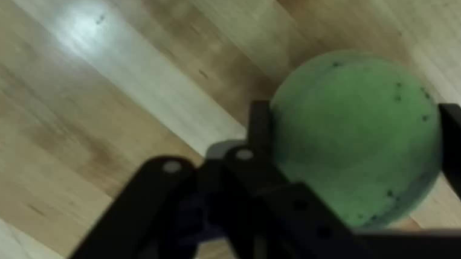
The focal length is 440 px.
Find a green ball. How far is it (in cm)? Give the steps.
Pixel: (354, 147)
Edge pixels: (288, 76), (430, 190)
Apparent size = sqrt((430 - 288)^2 + (190 - 76)^2) = 182 px
Real size: about 6.3 cm
Depth = focal length * real size / apparent size = 440 * 6.3 / 182 = 15.2 cm
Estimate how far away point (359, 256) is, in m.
0.076
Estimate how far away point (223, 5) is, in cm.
18.4
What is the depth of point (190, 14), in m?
0.185
